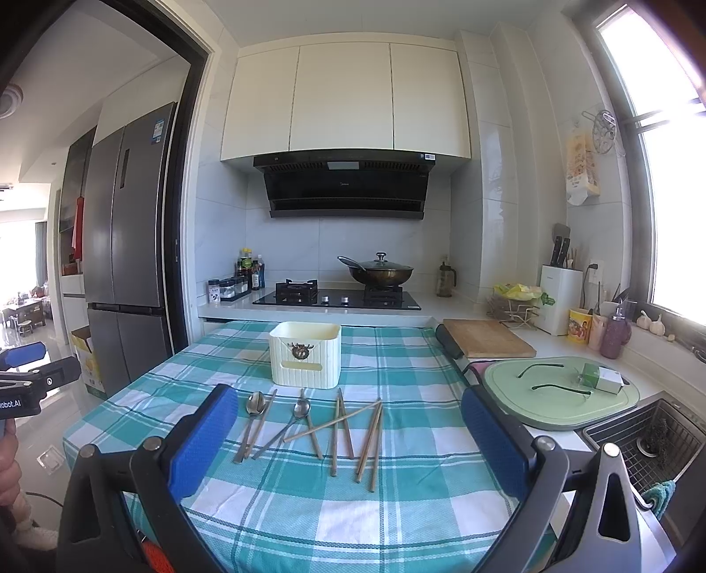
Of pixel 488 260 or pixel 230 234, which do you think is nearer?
pixel 488 260

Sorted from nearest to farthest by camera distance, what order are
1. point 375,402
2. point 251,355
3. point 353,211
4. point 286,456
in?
1. point 286,456
2. point 375,402
3. point 251,355
4. point 353,211

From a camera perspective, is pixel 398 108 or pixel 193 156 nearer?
pixel 193 156

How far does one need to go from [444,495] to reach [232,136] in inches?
61.96

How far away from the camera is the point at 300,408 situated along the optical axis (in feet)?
1.644

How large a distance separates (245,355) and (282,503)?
1.794ft

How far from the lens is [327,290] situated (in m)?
1.525

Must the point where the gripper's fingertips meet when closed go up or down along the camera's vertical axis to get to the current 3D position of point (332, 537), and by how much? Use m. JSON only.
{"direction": "down", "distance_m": 0.240}

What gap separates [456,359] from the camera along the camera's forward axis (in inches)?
27.94

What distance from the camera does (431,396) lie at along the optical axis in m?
0.570

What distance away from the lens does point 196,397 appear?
20.30 inches

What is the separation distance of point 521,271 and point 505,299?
0.667ft

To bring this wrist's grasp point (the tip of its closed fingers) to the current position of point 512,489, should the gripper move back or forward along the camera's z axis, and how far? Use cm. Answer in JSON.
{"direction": "back", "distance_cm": 6.8}

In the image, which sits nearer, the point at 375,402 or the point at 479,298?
the point at 375,402

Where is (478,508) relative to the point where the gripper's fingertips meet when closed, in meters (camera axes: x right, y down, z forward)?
(0.174, 0.239, 0.129)

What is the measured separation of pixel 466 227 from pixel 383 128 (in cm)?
62.6

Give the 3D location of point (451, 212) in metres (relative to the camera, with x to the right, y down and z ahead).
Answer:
(0.609, -0.546, 1.462)

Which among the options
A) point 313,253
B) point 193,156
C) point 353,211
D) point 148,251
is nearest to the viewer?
point 193,156

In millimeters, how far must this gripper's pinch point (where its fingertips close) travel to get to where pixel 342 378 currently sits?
551

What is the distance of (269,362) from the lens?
0.731 metres

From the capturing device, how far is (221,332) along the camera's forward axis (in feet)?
3.144

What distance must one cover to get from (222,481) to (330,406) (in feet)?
0.921

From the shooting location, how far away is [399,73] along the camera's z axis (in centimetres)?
98.6

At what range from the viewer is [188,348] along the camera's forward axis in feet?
2.564

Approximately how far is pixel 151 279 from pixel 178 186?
451 millimetres

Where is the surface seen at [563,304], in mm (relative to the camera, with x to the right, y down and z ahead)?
(764, -1, 743)

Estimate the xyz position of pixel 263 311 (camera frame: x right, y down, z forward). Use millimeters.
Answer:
(-349, 27, 1075)
